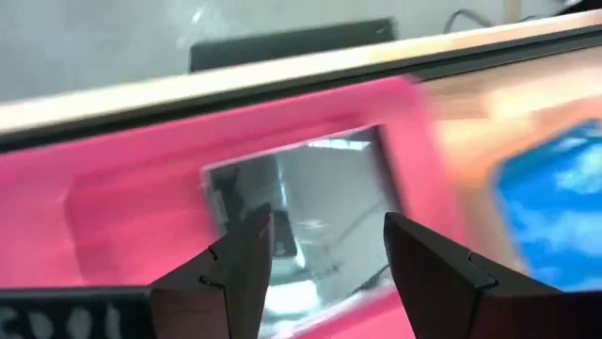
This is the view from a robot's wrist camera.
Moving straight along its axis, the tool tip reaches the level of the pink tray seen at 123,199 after 9 centimeters.
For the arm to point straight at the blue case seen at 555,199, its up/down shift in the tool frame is 5 centimeters down.
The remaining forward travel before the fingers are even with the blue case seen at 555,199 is 14 centimeters.
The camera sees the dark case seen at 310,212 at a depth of 24 centimeters.
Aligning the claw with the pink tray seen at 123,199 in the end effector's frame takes 13 centimeters to the left and 3 centimeters down.
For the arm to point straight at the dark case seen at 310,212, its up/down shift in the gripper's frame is 6 centimeters down.
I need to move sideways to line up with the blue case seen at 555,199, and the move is 21 centimeters to the right.
